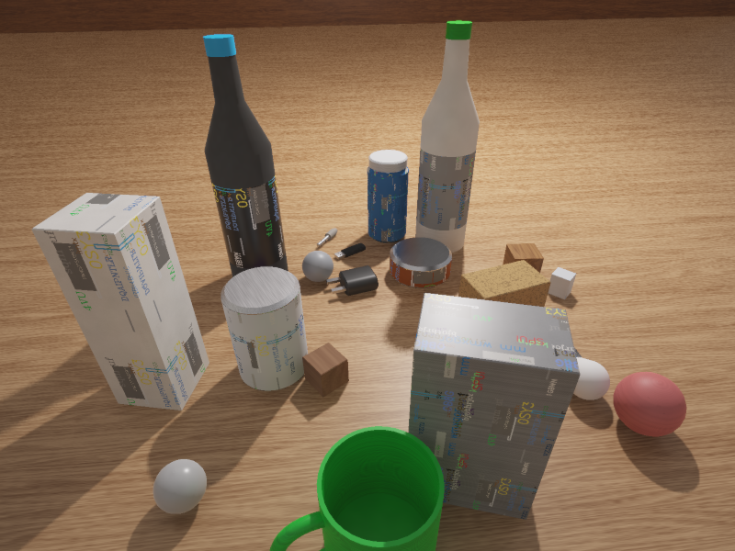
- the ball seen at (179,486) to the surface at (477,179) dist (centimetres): 75
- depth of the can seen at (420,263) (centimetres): 59
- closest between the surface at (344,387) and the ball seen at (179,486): ball seen at (179,486)
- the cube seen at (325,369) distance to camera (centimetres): 44
